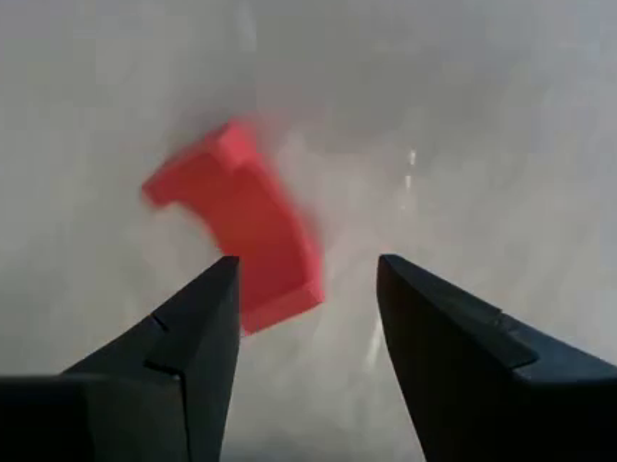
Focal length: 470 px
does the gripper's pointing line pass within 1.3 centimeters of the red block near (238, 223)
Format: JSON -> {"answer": false}
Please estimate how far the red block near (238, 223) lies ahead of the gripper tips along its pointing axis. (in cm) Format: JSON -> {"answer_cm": 5.4}
